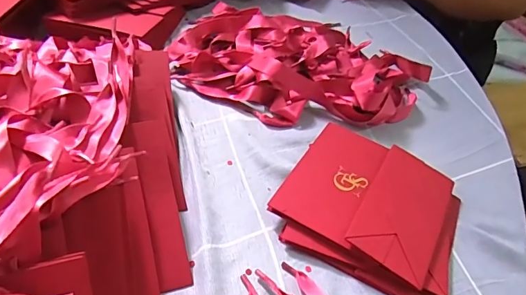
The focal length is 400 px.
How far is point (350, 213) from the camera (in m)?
0.366
